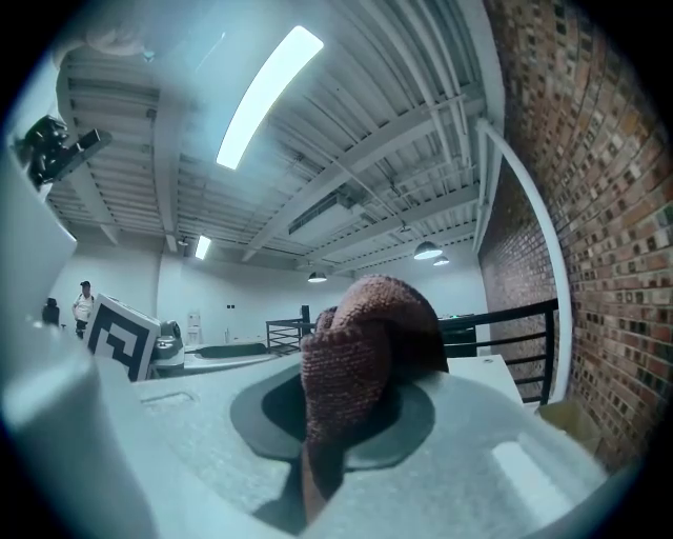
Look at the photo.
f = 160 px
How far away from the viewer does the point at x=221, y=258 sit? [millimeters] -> about 3820 mm
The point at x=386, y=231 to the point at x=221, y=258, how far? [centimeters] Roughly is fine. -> about 435 cm
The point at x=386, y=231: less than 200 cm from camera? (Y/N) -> N
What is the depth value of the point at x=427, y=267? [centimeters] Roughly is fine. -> about 567 cm
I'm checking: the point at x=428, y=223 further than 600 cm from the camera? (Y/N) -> N
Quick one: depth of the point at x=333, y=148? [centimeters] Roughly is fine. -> about 167 cm
